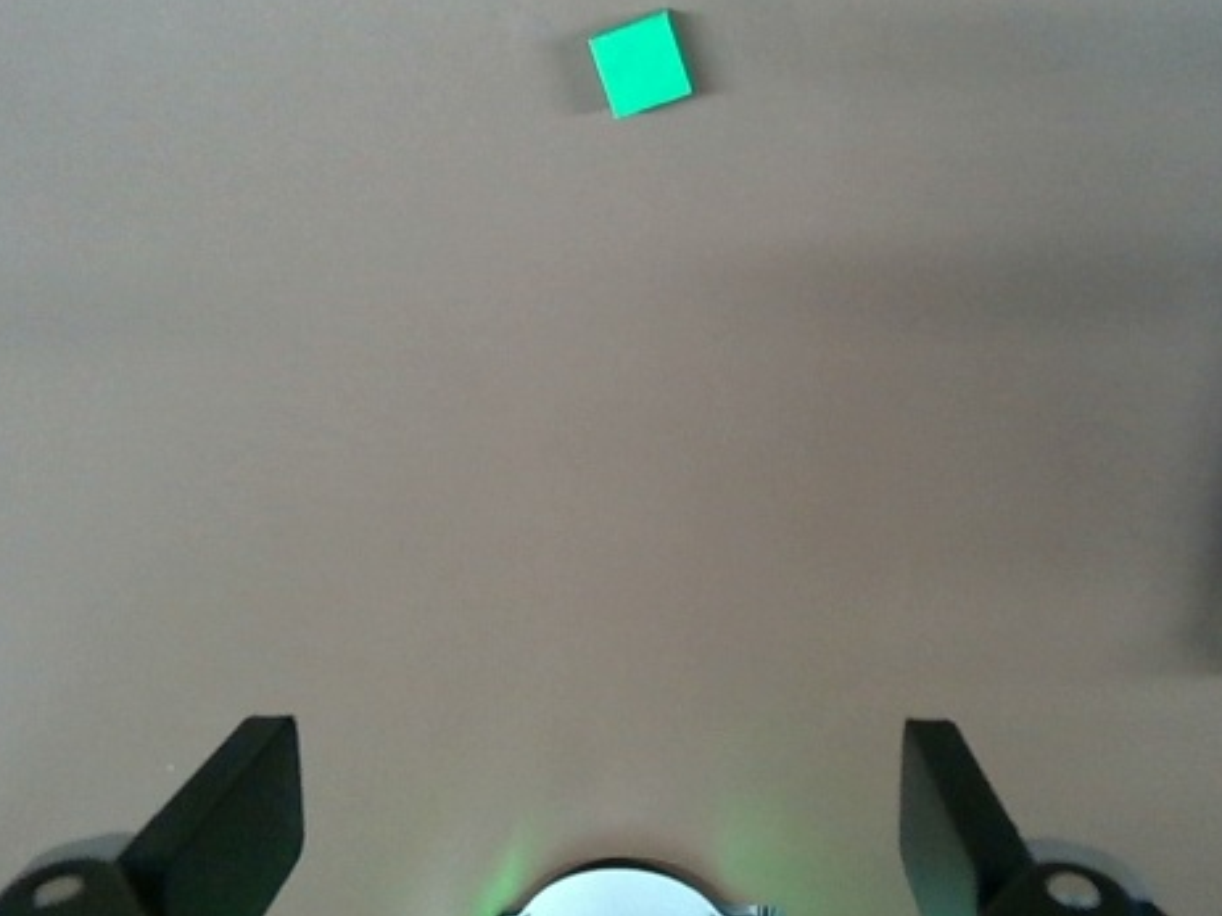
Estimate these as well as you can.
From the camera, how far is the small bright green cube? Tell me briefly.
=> Close to 0.430 metres.
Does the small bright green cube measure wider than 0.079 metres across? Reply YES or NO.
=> NO
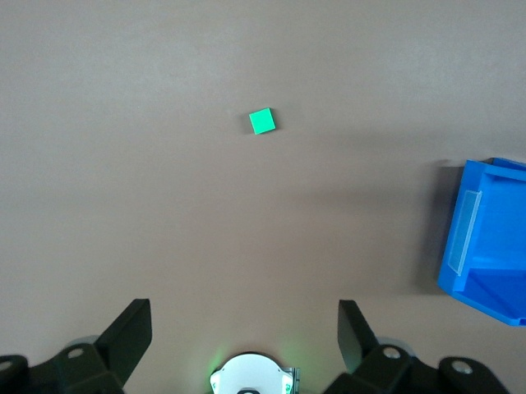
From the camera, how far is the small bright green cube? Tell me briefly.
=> Close to 0.523 metres.
